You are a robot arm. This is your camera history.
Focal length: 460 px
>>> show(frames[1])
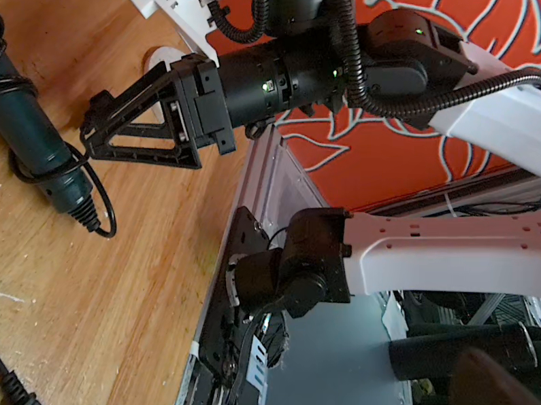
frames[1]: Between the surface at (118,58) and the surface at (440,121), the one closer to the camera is the surface at (440,121).
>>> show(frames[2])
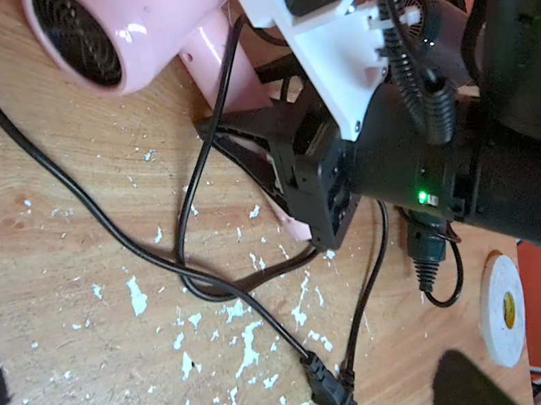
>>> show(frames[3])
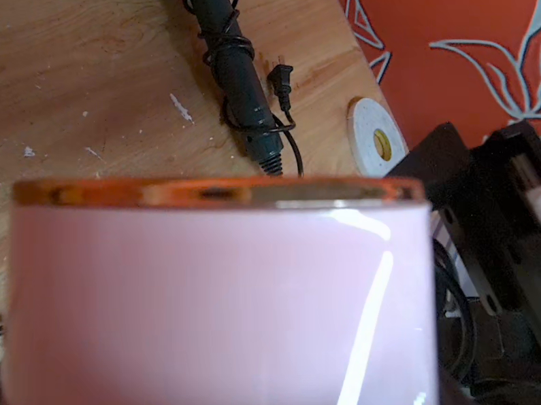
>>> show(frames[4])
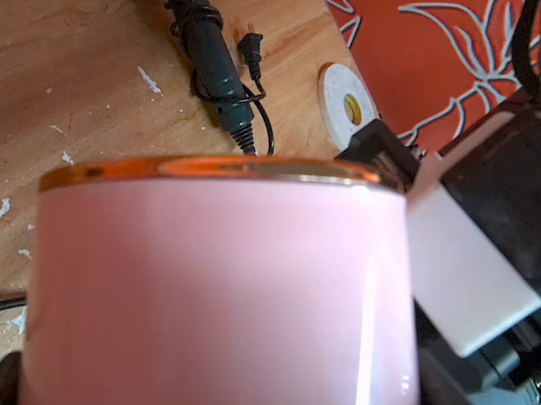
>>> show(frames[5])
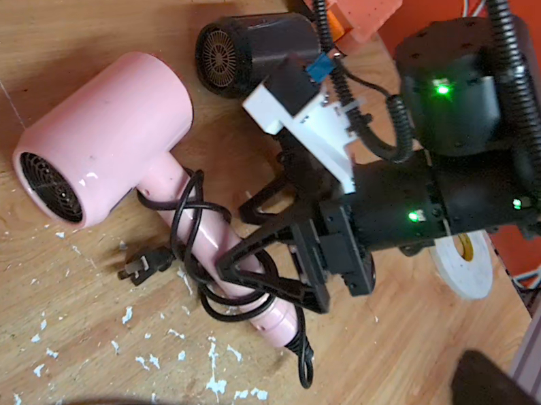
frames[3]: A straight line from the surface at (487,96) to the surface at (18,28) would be sixty-five centimetres long.
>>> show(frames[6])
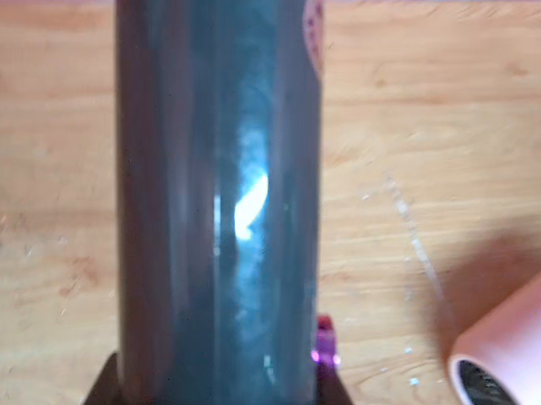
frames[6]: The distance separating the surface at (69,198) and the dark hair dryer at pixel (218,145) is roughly thirty-two centimetres.
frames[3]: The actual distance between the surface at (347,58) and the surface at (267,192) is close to sixty-one centimetres.
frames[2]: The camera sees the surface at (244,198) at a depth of thirty-two centimetres.
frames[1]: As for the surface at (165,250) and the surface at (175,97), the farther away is the surface at (165,250).
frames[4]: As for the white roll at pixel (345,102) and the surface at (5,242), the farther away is the white roll at pixel (345,102).
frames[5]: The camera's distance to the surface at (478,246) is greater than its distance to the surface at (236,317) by thirty centimetres.
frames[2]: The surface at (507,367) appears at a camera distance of sixty-five centimetres.
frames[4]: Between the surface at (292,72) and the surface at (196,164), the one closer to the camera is the surface at (196,164).
